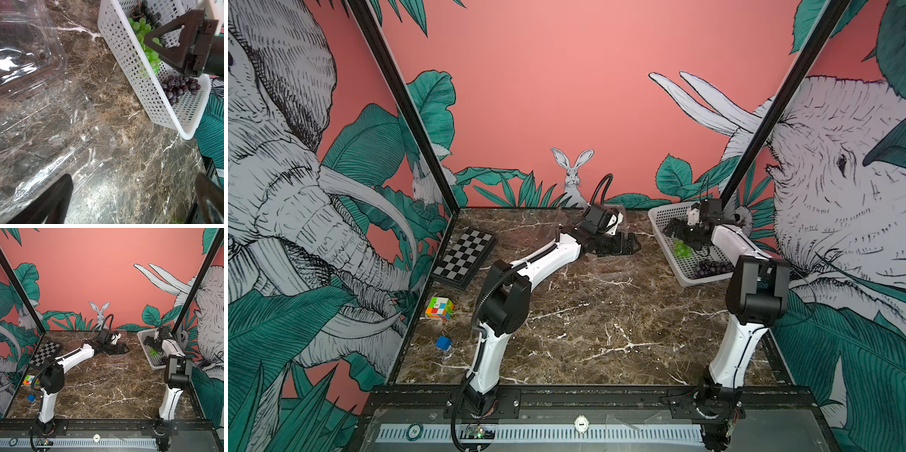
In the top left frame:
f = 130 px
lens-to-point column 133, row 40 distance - 21 centimeters
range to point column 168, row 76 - 38 centimeters
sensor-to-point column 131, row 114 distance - 32 centimeters
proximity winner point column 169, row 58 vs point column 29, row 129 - point column 169, row 58
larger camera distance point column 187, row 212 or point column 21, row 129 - point column 187, row 212
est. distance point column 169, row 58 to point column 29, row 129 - 23 centimeters
